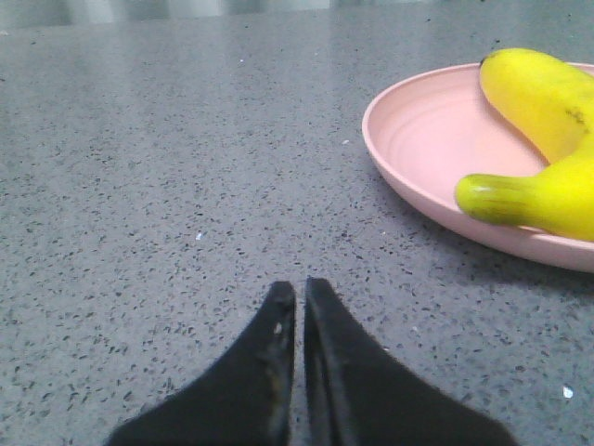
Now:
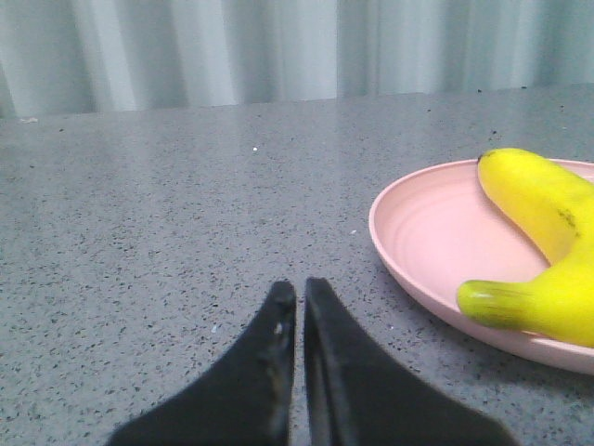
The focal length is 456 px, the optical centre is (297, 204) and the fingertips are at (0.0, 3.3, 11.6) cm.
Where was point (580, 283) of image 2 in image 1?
[588, 176]
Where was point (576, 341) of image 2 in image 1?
[577, 236]
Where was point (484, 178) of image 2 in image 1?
[486, 82]
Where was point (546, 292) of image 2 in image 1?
[550, 185]
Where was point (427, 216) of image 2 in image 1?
[424, 124]
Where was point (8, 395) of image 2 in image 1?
out of view
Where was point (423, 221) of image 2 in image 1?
[420, 128]
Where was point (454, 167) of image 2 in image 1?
[454, 72]
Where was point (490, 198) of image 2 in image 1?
[491, 103]
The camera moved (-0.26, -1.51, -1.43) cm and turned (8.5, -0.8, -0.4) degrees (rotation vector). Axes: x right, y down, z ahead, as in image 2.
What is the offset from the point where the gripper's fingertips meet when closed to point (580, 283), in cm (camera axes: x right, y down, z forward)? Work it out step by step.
Same point in image 1: (588, 176)
Lens distortion: small
Corrected for the turn = (588, 176) rotated by (-8.5, 0.8, 0.4) degrees = (598, 246)
Shift in y = 246 - 283 = -37 px
Pixels from centre = 246 - 204 = 42 px
Depth = (focal length × move down - pixels from centre × move ahead) / shift = (456 × (-1.51) - 42 × (-1.43)) / (-37) = (-688.56 - (-60.06)) / (-37) = -628.5 / (-37) = 17.0 cm
Right of the camera ≈ 10.4 cm
Down from the camera ≈ 2.9 cm
From the fingertips = (right, down, depth) - fingertips = (10.4, 2.9, 17.0) - (0.0, 3.3, 11.6) = (10.4, -0.4, 5.4) cm
Between the fingers? no
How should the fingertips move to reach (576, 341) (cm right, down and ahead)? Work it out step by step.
Same point in image 1: (577, 236)
Lens distortion: small
Corrected for the turn = (577, 236) rotated by (-8.5, 0.8, 0.4) degrees = (592, 308)
Shift in y = 308 - 341 = -33 px
Pixels from centre = 308 - 204 = 104 px
Depth = (focal length × move down - pixels from centre × move ahead) / shift = (456 × (-1.51) - 104 × (-1.43)) / (-33) = (-688.56 - (-148.72)) / (-33) = -539.84 / (-33) = 16.4 cm
Right of the camera = (x - centre x) × depth / focal length = (576 - 297) × 16.4 / 456 = 10.0 cm
Down from the camera = (y - centre y) × depth / focal length = (341 - 204) × 16.4 / 456 = 4.9 cm
From the fingertips = (right, down, depth) - fingertips = (10.0, 4.9, 16.4) - (0.0, 3.3, 11.6) = (10.0, 1.6, 4.8) cm
Between the fingers? no
